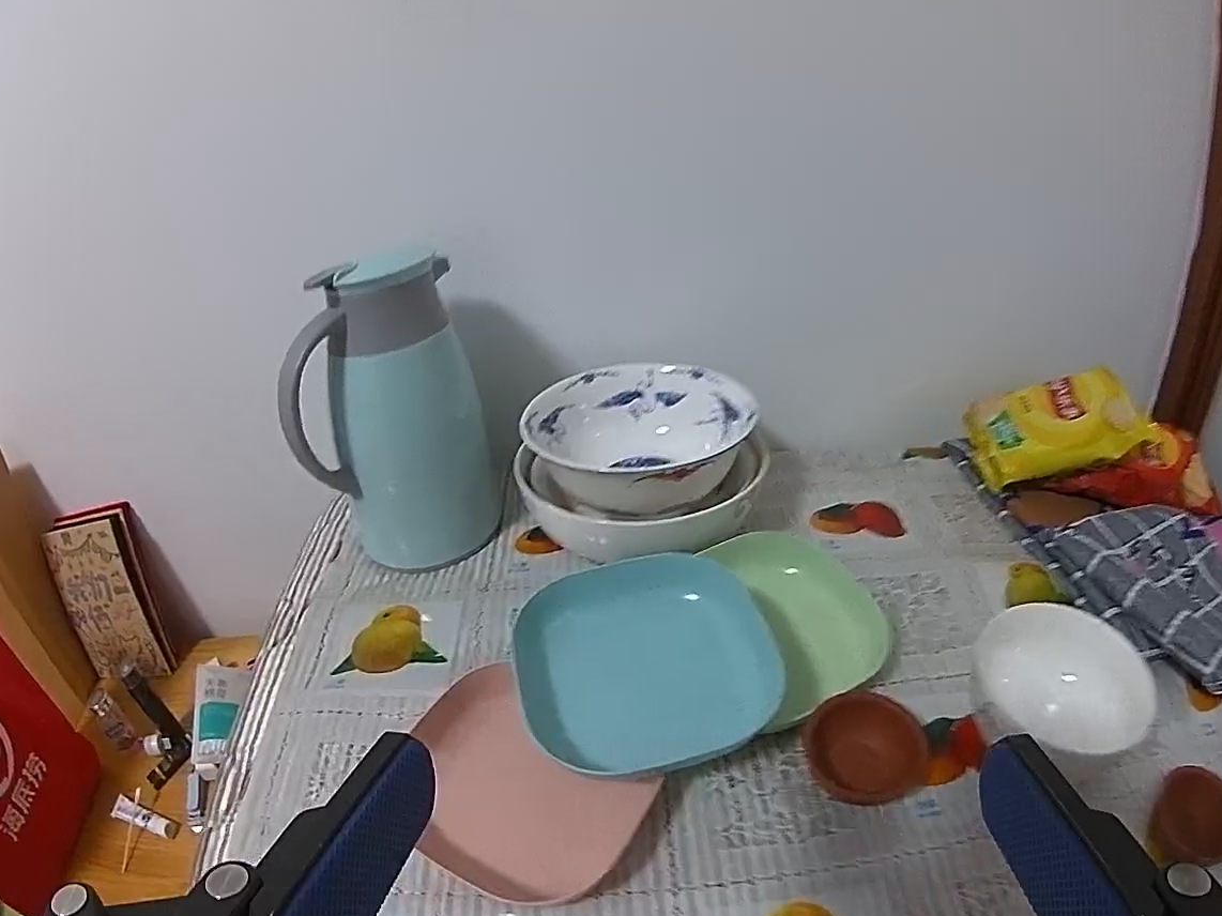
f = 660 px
Operator: If this photo were flipped top-to-bottom, on which side of centre would the teal thermos jug be: right or left?
Robot: Left
Operator: Would turning the camera to the right make the teal thermos jug drift toward the edge of the frame?
Robot: Yes
Operator: Is the claim 'the green square plate at (828,627) is not on the right side of the photo' correct?
Robot: No
Operator: Is the green square plate at (828,627) more or less of a hazard to an arm working on the right side of the view than to one on the left?
Robot: More
